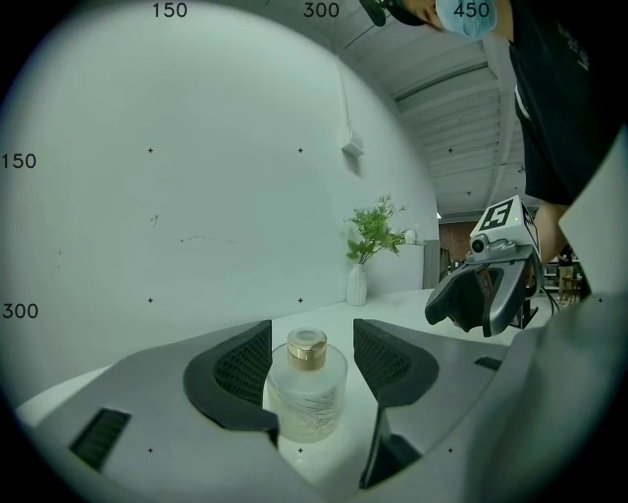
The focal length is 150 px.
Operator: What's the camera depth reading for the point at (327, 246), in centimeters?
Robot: 45.0 cm
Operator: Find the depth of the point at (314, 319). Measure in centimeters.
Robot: 35.0 cm
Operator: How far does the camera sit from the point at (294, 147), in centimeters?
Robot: 38.2 cm
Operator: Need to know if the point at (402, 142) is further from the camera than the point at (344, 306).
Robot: yes
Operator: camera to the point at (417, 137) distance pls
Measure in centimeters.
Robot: 149.1 cm
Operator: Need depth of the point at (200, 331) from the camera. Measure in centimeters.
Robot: 23.9 cm
